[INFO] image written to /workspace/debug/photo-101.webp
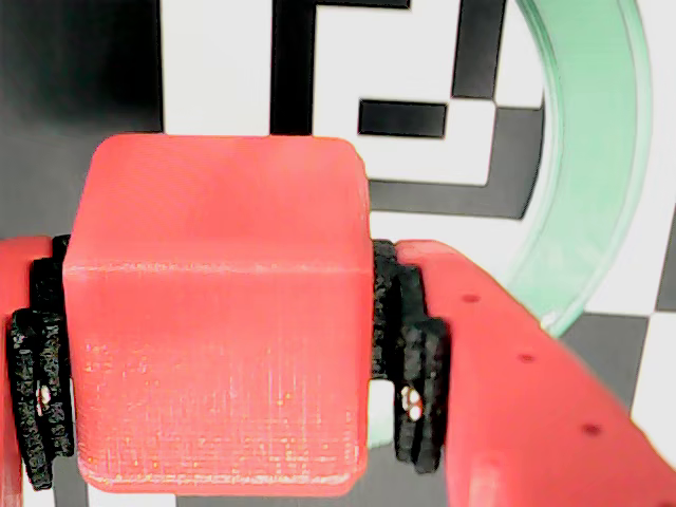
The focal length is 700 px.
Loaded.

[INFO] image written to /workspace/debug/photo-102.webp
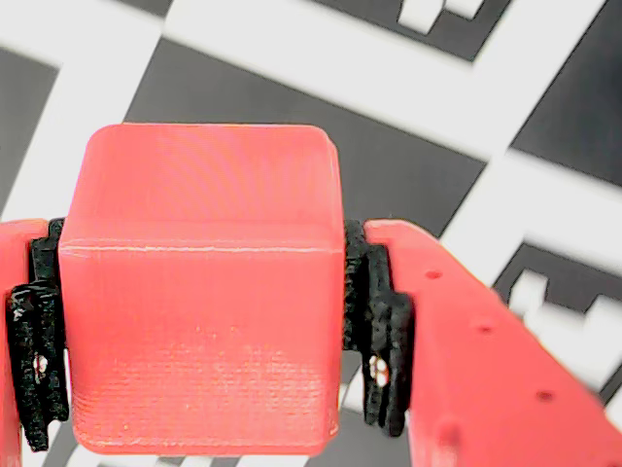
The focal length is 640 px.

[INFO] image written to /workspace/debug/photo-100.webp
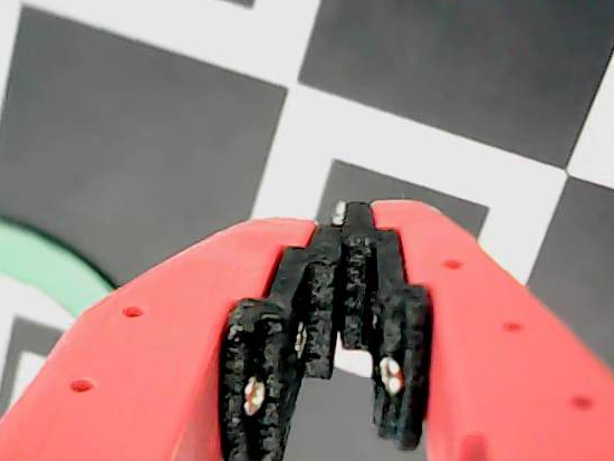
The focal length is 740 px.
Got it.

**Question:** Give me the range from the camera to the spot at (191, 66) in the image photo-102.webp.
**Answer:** Around 0.098m.

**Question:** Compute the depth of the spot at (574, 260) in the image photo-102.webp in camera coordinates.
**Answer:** 0.113m or so.

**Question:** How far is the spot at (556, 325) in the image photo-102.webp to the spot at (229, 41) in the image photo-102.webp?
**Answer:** The distance is about 0.078m.

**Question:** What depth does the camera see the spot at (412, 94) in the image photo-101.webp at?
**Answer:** 0.050m from the camera.

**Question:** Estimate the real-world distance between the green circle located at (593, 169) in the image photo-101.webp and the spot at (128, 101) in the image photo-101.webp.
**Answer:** Best guess: 0.035m.

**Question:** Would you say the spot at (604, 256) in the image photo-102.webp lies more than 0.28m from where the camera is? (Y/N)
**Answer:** N

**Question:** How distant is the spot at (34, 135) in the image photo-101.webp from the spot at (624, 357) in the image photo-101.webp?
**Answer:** ~0.052m

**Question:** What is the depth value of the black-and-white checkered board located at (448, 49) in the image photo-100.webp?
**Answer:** The black-and-white checkered board located at (448, 49) in the image photo-100.webp sits about 0.183m away.

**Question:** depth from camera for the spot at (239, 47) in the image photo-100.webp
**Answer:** The depth is 0.190m.

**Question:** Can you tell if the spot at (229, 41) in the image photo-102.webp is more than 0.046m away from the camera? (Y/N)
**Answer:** Y

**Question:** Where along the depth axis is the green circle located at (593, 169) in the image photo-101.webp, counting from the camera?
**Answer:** Approximately 0.051m.

